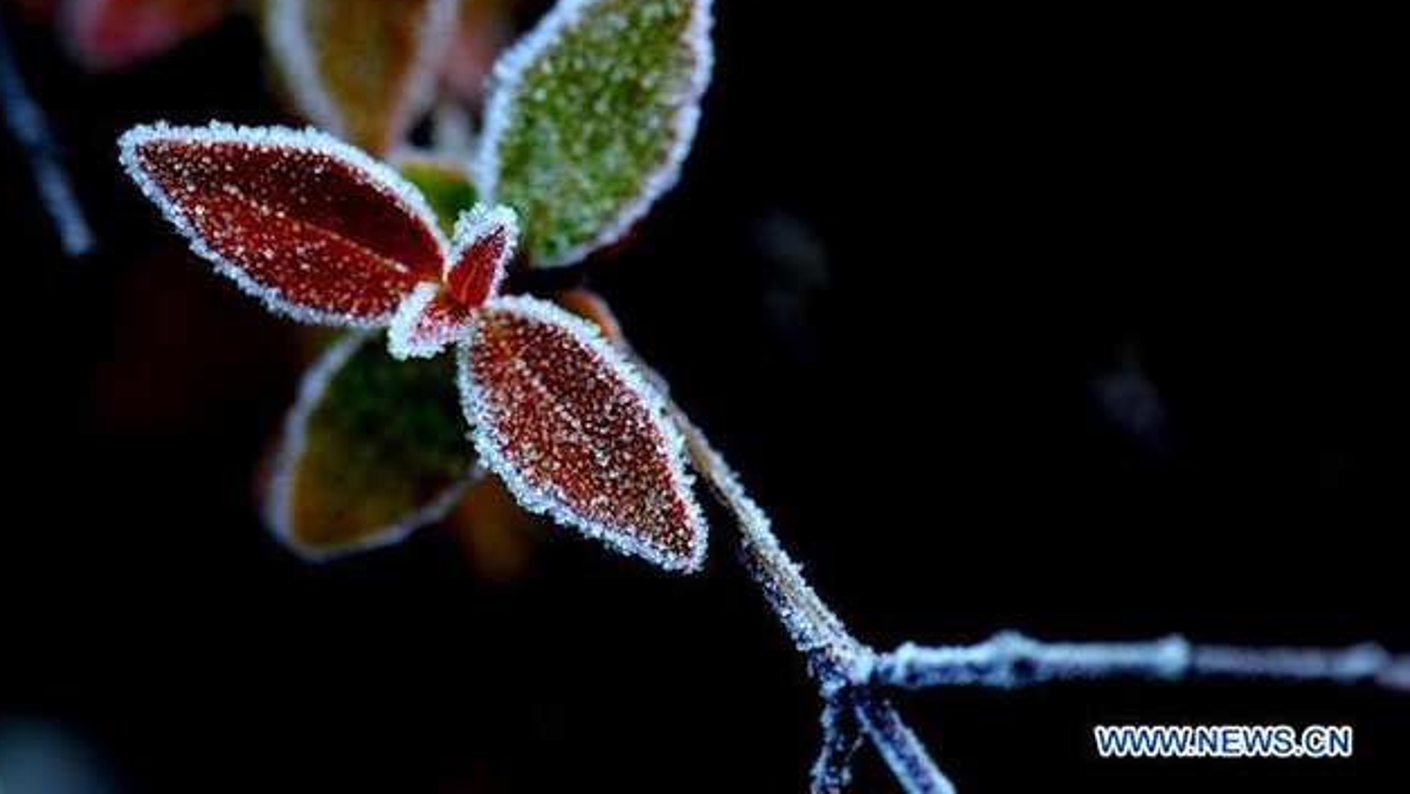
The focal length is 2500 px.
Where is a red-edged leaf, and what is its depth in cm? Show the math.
Pixel: (291, 217)
Edge pixels: (122, 142), (437, 277)
Size in the image = √((437 − 122)² + (277 − 142)²) = 343 px
Real size ≈ 1.9 cm
Depth = focal length × real size ÷ size in the image = 2500 × 1.9 ÷ 343 = 13.8 cm
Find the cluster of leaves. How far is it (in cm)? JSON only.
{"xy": [462, 271], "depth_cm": 14.3}
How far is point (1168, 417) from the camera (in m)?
0.199
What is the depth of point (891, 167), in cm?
21.1
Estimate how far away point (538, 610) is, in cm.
21.3
